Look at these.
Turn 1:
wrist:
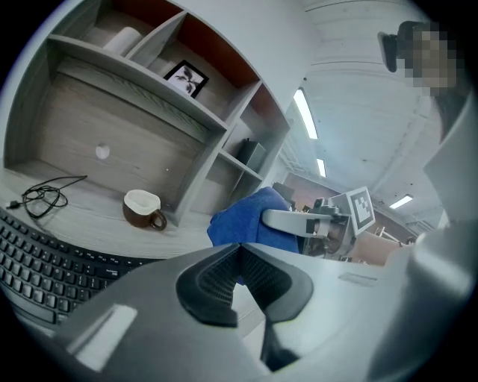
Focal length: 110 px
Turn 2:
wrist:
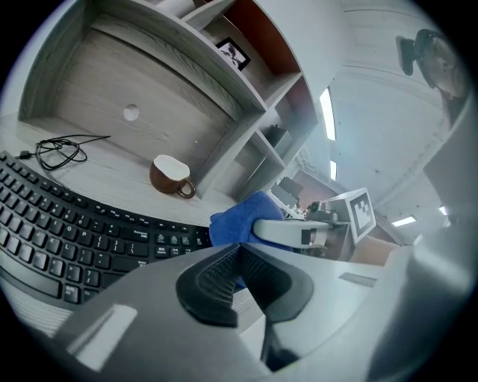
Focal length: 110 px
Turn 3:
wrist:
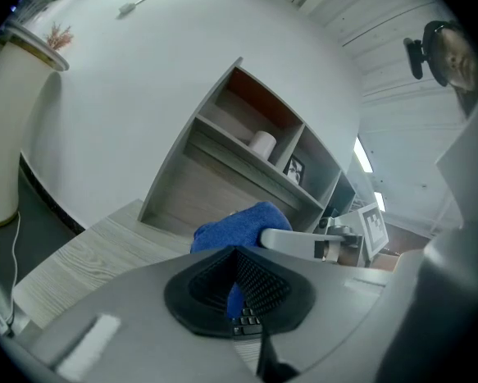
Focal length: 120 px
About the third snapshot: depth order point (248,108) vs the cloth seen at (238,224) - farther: point (248,108)
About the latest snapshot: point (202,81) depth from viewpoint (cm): 39.1
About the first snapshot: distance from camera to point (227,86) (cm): 34.4
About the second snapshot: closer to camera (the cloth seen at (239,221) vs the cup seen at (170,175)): cloth
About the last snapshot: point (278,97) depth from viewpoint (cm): 34.0
